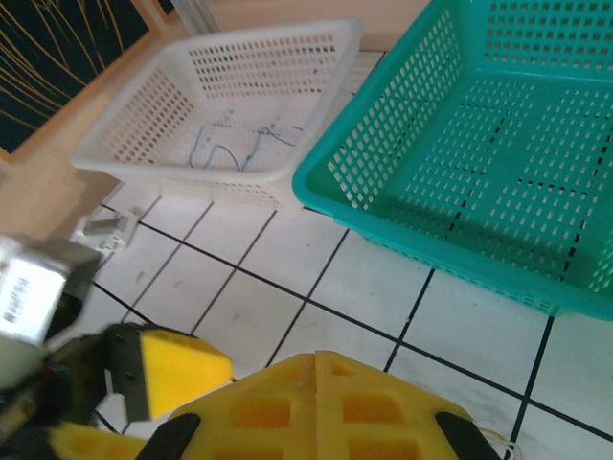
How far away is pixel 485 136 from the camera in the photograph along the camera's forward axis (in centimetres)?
41.4

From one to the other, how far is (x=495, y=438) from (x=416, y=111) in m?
0.319

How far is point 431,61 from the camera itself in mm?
419

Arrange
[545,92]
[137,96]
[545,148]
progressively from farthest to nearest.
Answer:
1. [137,96]
2. [545,92]
3. [545,148]

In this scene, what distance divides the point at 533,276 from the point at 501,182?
0.185 meters

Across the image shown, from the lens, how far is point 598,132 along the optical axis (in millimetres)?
370

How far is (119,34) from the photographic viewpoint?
0.617 metres

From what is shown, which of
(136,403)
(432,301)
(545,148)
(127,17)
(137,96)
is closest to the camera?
(136,403)

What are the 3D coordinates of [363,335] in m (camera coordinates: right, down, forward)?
(0.051, 0.091, 0.339)

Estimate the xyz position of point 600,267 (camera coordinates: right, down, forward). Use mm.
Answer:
(230, 26, 294)

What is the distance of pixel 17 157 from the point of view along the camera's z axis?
1.816 ft

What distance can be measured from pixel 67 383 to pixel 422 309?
0.268 metres

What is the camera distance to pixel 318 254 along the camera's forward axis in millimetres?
404

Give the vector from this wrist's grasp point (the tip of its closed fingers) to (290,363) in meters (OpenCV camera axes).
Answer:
(-0.005, -0.006, -0.010)

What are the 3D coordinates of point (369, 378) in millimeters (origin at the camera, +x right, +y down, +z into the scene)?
(13, 29, 76)

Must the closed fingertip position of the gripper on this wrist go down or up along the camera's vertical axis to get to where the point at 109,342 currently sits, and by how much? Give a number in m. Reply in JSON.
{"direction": "down", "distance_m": 0.035}

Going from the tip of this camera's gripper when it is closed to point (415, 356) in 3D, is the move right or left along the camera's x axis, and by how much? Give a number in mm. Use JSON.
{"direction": "right", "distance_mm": 89}

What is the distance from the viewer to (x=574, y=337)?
0.284 m

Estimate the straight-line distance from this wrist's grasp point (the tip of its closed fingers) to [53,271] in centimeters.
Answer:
13.8

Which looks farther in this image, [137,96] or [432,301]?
[137,96]

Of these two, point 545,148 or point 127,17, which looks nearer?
point 545,148

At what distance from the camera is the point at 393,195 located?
406mm

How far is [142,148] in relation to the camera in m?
0.575

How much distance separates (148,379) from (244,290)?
17.5 centimetres

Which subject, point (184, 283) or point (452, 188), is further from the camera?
point (184, 283)

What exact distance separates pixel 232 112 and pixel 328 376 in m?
0.586

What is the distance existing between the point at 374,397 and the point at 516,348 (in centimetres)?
27.6
